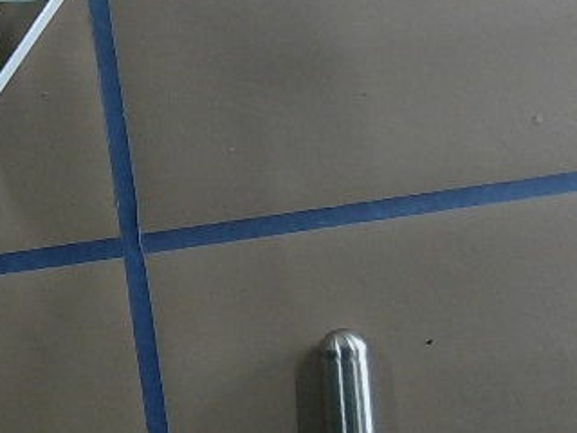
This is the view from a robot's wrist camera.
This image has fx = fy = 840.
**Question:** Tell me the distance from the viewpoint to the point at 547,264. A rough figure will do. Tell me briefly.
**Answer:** The point at 547,264 sits about 42 cm away.

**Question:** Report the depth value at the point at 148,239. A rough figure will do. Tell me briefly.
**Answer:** 40 cm, roughly.

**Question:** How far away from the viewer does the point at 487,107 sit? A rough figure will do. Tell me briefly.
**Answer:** Around 42 cm.

